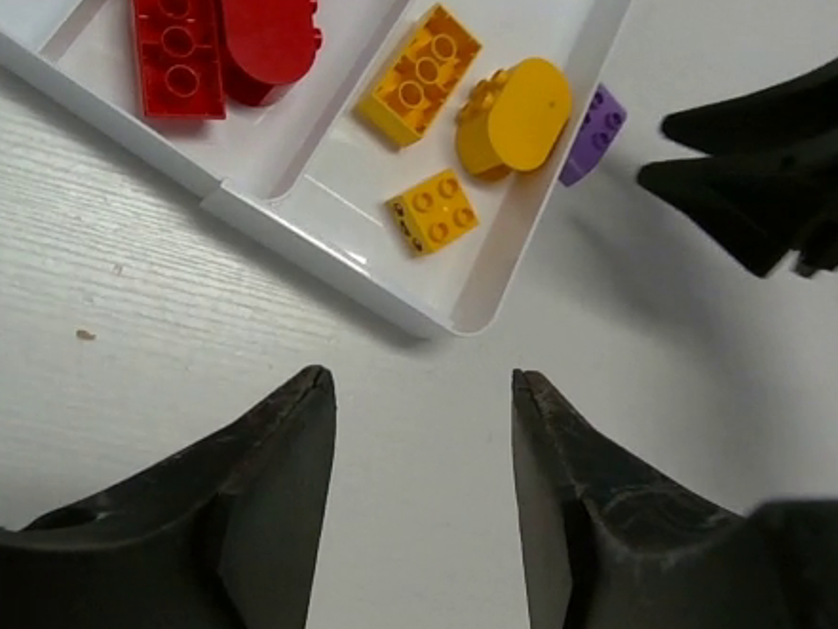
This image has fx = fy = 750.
### Left or right: which lateral move takes the gripper away from the small purple lego at (607, 114)?
left

### Is 10 centimetres forward too far, in the sense that the gripper's fingertips would go past the small purple lego at (607, 114)? Yes or no?
no

